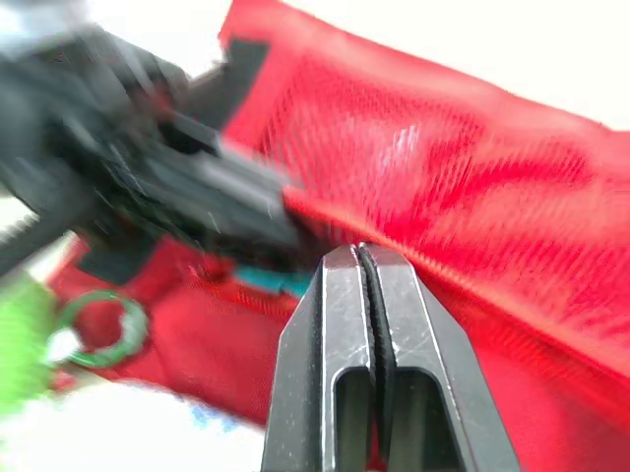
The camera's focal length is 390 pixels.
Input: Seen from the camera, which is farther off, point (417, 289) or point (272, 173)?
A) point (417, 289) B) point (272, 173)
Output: B
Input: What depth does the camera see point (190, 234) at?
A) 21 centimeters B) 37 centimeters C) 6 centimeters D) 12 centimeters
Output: D
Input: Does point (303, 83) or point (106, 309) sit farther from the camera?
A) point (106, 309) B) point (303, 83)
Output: B
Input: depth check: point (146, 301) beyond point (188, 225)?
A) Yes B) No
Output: A
